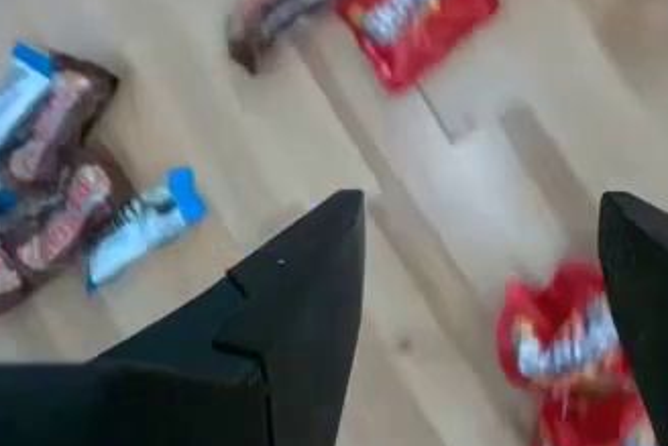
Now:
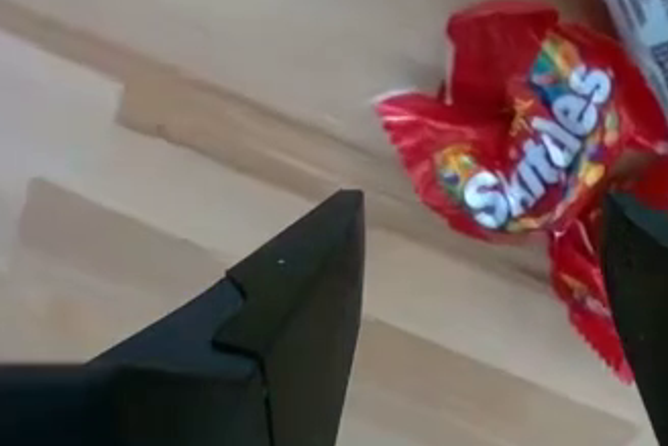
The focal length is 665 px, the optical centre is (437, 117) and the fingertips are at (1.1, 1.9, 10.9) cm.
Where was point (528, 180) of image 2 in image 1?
[556, 358]
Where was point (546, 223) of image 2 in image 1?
[552, 387]
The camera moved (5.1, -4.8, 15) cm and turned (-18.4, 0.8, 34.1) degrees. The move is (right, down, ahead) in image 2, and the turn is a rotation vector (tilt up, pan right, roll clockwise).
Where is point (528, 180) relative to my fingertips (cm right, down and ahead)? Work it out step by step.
In image 1: (556, 358)
Lens distortion: small
Corrected for the turn = (556, 358) rotated by (18.4, -0.8, -34.1) degrees = (591, 47)
Disparity in y = 47 - 180 = -133 px
Pixels from centre = 47 - 117 = -70 px
Depth = (focal length * move down - pixels from centre * move ahead) / disparity = (665 * (-4.8) - (-70) * 15) / (-133) = (-3192 - (-1050)) / (-133) = -2142 / (-133) = 16.1 cm
Right of the camera = (x - centre x) * depth / focal length = (528 - 437) * 16.1 / 665 = 2.2 cm
Down from the camera = (y - centre y) * depth / focal length = (180 - 117) * 16.1 / 665 = 1.5 cm
From the fingertips = (right, down, depth) - fingertips = (2.2, 1.5, 16.1) - (1.1, 1.9, 10.9) = (1.1, -0.4, 5.2) cm
If I closed now, would that point be between the fingertips? no
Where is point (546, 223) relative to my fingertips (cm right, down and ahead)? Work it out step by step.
In image 1: (552, 387)
Lens distortion: small
Corrected for the turn = (552, 387) rotated by (18.4, -0.8, -34.1) degrees = (601, 72)
Disparity in y = 72 - 223 = -151 px
Pixels from centre = 72 - 117 = -45 px
Depth = (focal length * move down - pixels from centre * move ahead) / disparity = (665 * (-4.8) - (-45) * 15) / (-151) = (-3192 - (-675)) / (-151) = -2517 / (-151) = 16.7 cm
Right of the camera = (x - centre x) * depth / focal length = (546 - 437) * 16.7 / 665 = 2.7 cm
Down from the camera = (y - centre y) * depth / focal length = (223 - 117) * 16.7 / 665 = 2.7 cm
From the fingertips = (right, down, depth) - fingertips = (2.7, 2.7, 16.7) - (1.1, 1.9, 10.9) = (1.6, 0.8, 5.8) cm
If I closed now, would that point be between the fingertips? no
